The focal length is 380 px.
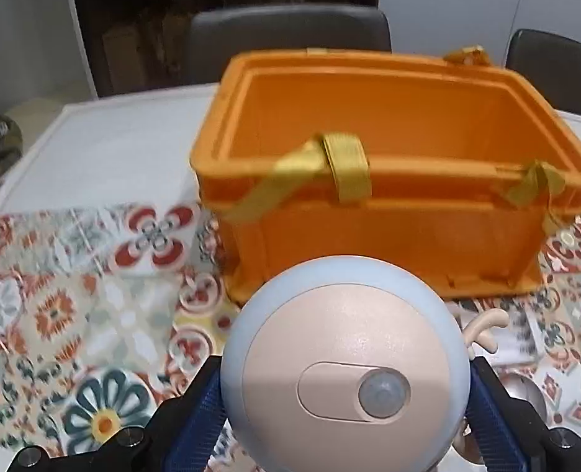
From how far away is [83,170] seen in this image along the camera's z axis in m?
0.48

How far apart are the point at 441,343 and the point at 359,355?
2.1 centimetres

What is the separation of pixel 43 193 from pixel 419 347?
1.778 ft

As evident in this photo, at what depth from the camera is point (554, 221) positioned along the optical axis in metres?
0.22

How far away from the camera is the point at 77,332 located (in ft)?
1.02

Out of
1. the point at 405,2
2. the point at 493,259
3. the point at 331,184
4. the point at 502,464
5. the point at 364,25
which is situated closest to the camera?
the point at 502,464

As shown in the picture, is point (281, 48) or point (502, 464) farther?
point (281, 48)

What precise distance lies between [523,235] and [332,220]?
0.500 ft

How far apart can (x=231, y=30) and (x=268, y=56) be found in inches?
13.43

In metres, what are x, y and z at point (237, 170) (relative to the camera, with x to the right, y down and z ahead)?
(-0.031, -0.037, 0.214)

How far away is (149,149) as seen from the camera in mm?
497

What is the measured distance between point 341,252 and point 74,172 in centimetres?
41.6

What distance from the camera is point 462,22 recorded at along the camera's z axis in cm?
82.3

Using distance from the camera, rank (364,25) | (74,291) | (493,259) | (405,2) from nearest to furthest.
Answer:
1. (493,259)
2. (74,291)
3. (364,25)
4. (405,2)

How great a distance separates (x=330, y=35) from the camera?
2.002 feet

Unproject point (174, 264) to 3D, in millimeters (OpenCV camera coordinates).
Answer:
(-113, 26, 358)

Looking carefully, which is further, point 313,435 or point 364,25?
point 364,25

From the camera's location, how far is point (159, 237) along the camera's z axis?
0.38 metres

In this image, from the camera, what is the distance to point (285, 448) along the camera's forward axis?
84 mm

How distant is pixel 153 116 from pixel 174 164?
15.2cm

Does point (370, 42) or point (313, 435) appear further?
point (370, 42)

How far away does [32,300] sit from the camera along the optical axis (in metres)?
0.34

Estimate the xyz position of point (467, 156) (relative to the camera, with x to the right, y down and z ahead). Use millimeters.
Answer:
(200, -95, 400)
